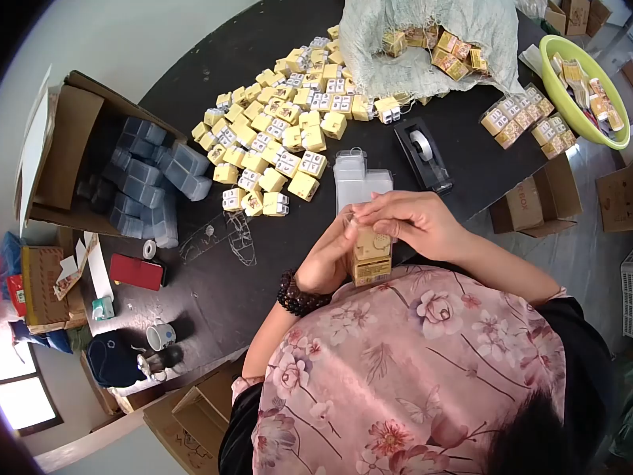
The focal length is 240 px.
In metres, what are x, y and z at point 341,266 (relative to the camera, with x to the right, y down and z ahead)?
(0.034, 0.041, 0.334)

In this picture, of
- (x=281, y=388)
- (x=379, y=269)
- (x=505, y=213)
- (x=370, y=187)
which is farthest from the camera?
(x=505, y=213)

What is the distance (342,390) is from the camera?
18.9 centimetres

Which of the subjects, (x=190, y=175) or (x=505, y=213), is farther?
(x=505, y=213)

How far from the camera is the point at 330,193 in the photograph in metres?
0.492

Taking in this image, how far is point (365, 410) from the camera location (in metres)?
0.166

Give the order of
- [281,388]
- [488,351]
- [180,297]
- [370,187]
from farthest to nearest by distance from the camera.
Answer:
1. [180,297]
2. [370,187]
3. [281,388]
4. [488,351]

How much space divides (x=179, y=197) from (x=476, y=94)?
2.661 ft

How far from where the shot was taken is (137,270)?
1.830ft

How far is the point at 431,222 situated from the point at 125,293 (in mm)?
1013

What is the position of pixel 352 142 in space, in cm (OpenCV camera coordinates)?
(7.3, -20.1, 48.3)

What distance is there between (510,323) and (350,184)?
0.332 metres

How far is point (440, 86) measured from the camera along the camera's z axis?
0.379 metres

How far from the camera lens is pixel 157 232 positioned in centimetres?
56.2

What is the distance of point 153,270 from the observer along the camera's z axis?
57.8cm

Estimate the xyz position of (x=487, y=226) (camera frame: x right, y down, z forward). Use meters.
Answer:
(0.784, -0.057, 0.919)

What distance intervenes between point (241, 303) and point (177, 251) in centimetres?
25.2

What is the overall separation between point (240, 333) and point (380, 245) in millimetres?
428

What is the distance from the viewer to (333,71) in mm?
457

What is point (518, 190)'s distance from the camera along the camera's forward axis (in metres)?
0.672

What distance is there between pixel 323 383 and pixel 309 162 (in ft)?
1.266

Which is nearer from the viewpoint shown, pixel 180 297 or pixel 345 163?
pixel 345 163
